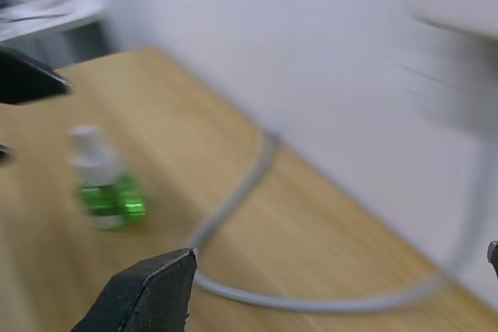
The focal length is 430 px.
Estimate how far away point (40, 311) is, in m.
0.265
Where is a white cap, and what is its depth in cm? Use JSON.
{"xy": [96, 163], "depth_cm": 31.5}
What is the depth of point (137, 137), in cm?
39.6
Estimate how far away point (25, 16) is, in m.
0.789
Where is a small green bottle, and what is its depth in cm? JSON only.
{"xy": [110, 196], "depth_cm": 32.3}
